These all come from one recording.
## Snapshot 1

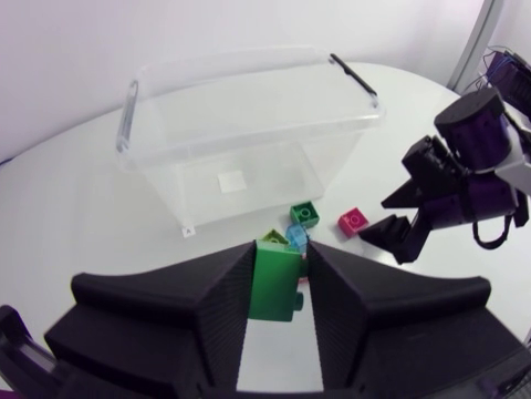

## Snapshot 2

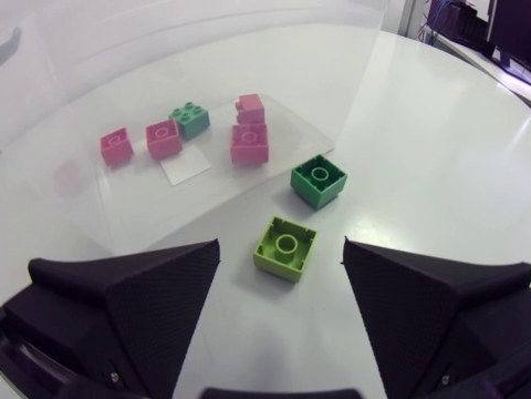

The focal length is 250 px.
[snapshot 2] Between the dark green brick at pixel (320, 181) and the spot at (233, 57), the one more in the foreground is the spot at (233, 57).
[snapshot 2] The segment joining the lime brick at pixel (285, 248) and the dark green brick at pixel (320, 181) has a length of 0.059 metres.
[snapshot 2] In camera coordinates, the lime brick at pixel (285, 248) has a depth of 0.162 metres.
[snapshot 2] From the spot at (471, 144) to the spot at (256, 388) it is 0.372 metres.
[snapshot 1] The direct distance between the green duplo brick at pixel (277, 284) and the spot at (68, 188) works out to 0.469 metres.
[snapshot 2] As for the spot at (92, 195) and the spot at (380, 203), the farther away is the spot at (380, 203).
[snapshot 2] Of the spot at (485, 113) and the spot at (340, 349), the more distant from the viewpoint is the spot at (485, 113).
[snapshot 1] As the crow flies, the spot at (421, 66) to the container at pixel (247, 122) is 0.970 metres.
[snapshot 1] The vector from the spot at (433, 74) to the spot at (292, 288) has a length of 1.323 metres.
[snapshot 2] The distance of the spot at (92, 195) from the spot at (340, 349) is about 0.165 metres.
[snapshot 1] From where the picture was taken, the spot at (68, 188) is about 0.371 metres away.
